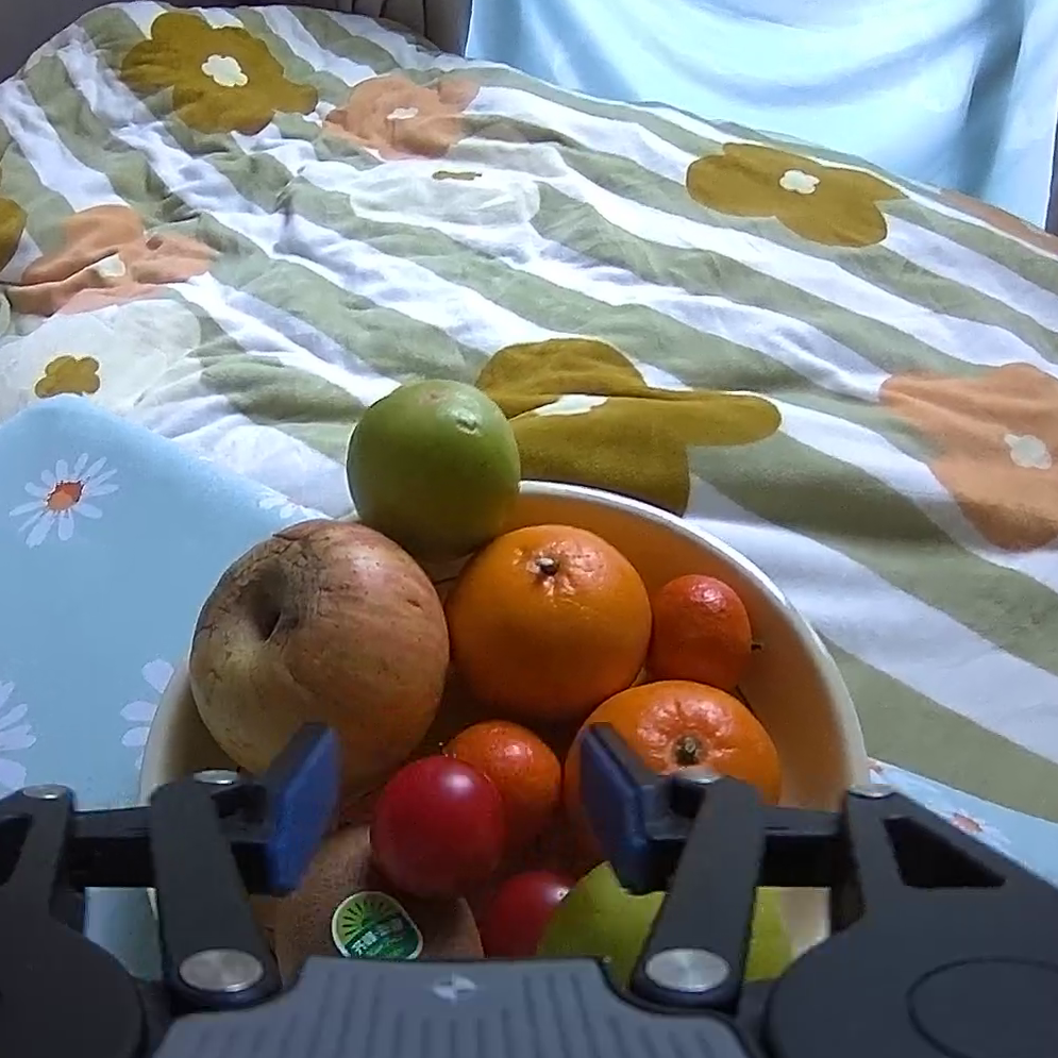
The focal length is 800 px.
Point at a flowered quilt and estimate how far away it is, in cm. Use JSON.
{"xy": [1010, 476], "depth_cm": 53.3}
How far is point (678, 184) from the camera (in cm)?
86.5
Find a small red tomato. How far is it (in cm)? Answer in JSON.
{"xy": [437, 832], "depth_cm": 17.3}
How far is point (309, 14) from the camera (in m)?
1.22
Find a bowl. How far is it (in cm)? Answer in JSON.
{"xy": [791, 684], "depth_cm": 21.7}
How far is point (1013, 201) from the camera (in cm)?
103.0
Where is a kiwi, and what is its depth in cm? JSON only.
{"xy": [342, 871], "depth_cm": 18.0}
